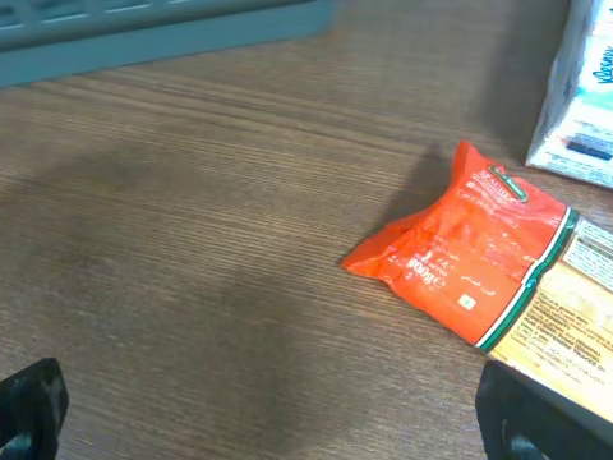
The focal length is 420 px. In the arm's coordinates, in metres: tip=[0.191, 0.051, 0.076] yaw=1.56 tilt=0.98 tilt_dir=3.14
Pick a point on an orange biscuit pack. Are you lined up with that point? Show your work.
Orange biscuit pack: pixel (549, 293)
Going straight down, the gripper lands at: (275, 425)
Gap right in the image ≈ 0.111 m
Gap up in the image ≈ 0.044 m
Image right, in the arm's axes = (cos(yaw), sin(yaw)) = (cos(1.56), sin(1.56)) = (0.011, 1.000)
Image up, in the arm's axes = (-sin(yaw), cos(yaw)) = (-1.000, 0.011)
Move = gap right × image right + gap up × image up = 0.111 × (0.011, 1.000) + 0.044 × (-1.000, 0.011) = (-0.043, 0.111) m
New position = tip + move = (0.191, 0.051) + (-0.043, 0.111) = (0.148, 0.162) m
Length of the move = √((-0.043)² + 0.111²) = 0.119 m
Lined up (within 0.02 m)? 0.119 ≥ 0.02, so no
